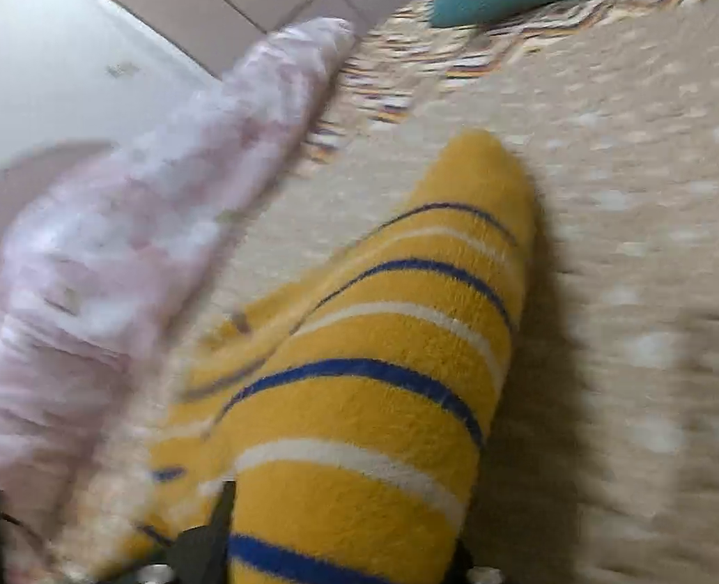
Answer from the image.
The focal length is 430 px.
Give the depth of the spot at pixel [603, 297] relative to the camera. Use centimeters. About 17.1 cm.
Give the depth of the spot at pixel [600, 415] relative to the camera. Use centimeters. About 13.9 cm.
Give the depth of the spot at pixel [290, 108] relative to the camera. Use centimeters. About 76.9 cm.
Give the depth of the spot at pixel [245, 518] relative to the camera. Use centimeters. About 8.1 cm.
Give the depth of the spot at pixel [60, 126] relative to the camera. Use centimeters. About 141.4 cm.
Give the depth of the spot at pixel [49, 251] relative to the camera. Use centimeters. About 53.1 cm.
